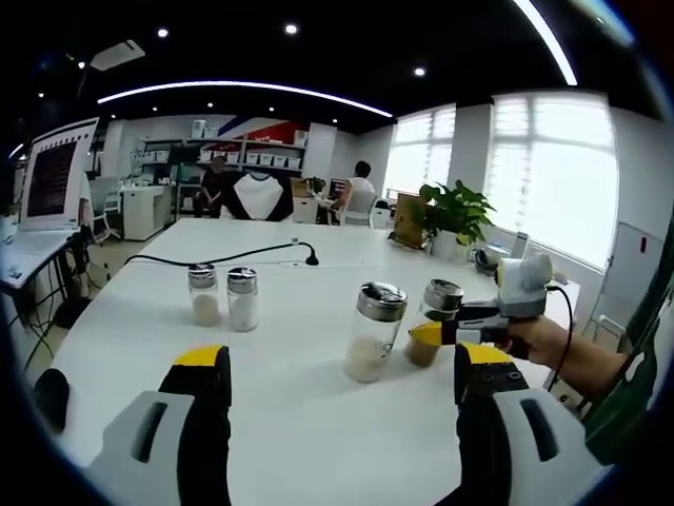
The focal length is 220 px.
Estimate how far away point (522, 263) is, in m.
0.190
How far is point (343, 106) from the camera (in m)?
4.325
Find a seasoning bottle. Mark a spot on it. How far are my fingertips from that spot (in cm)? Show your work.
Where the fingertips would meet: pixel (340, 335), depth ≈ 12.4 cm
Seasoning bottle: pixel (382, 303), depth ≈ 21.1 cm
Forward = object depth - fingertip depth = 21.1 - 12.4 = 8.7 cm
Right of the fingertips ≈ 4.0 cm
Down from the fingertips ≈ 0.1 cm
Distance = sqrt(forward^2 + right^2 + down^2) = sqrt(8.7^2 + 4.0^2 + 0.1^2) = 9.6 cm
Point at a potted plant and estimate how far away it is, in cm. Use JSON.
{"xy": [455, 218], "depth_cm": 86.5}
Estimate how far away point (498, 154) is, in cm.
199.2
